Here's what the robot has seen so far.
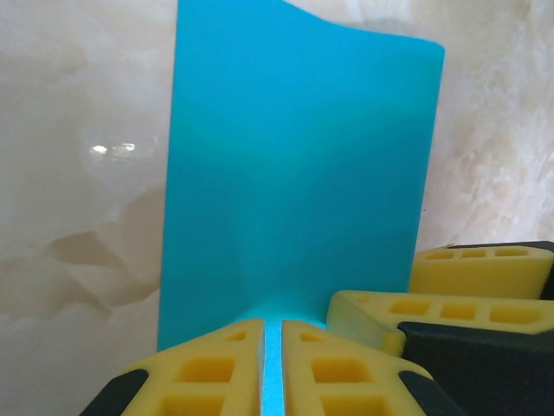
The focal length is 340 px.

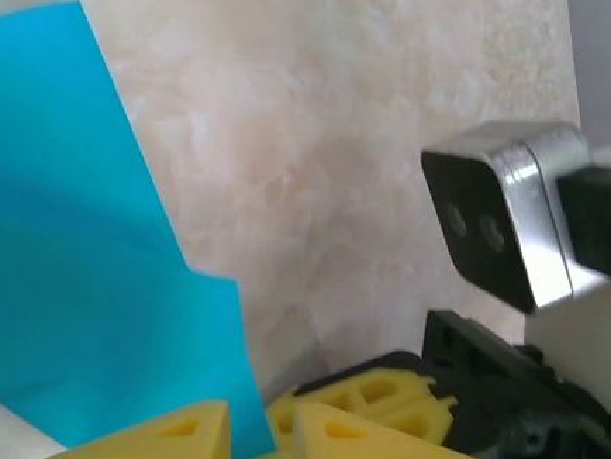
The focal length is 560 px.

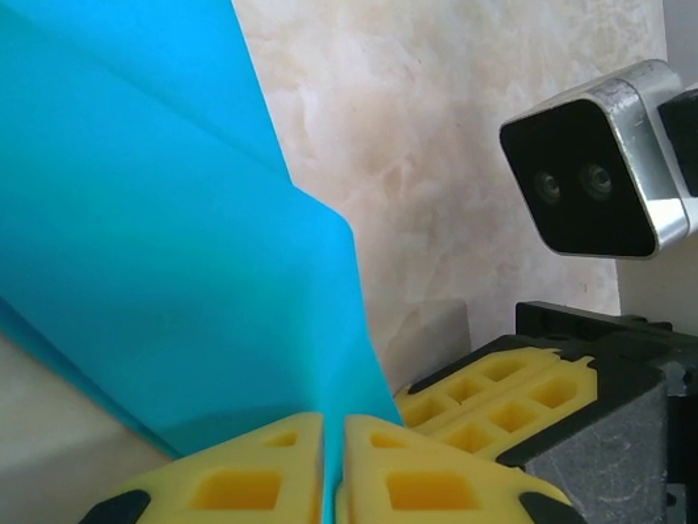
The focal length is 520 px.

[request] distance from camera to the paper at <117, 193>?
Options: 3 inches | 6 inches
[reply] 3 inches
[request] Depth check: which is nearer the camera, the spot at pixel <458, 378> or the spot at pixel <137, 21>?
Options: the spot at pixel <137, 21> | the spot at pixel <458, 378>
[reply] the spot at pixel <137, 21>
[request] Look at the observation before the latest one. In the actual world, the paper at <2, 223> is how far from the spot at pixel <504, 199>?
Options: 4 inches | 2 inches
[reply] 4 inches
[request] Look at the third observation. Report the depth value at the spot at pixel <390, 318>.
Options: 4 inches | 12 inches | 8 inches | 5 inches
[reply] 5 inches
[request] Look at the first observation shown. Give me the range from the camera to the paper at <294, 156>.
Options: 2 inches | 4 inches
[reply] 4 inches
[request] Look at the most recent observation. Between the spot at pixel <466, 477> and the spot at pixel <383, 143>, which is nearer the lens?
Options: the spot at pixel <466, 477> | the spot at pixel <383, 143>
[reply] the spot at pixel <466, 477>
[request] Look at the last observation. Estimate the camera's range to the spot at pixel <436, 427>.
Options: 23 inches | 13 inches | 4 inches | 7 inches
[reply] 4 inches
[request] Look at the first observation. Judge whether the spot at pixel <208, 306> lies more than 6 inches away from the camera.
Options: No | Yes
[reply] No
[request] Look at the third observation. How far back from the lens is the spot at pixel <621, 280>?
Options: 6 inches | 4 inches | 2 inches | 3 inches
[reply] 6 inches
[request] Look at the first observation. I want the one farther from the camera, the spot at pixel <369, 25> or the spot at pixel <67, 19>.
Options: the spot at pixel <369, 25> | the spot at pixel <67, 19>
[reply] the spot at pixel <369, 25>
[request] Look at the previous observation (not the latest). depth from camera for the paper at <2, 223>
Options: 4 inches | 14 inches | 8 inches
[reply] 4 inches
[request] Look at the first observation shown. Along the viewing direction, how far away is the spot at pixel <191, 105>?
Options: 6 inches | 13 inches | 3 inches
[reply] 3 inches
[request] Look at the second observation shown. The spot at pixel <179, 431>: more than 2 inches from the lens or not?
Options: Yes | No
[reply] Yes
